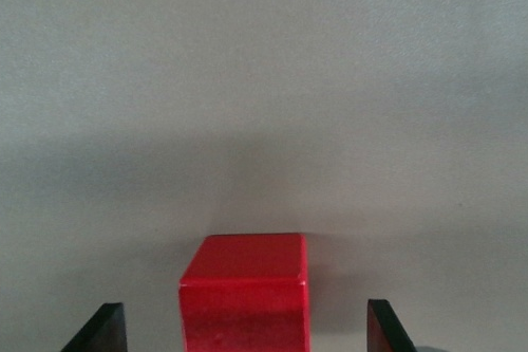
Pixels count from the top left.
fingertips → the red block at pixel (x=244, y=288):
1.6 cm
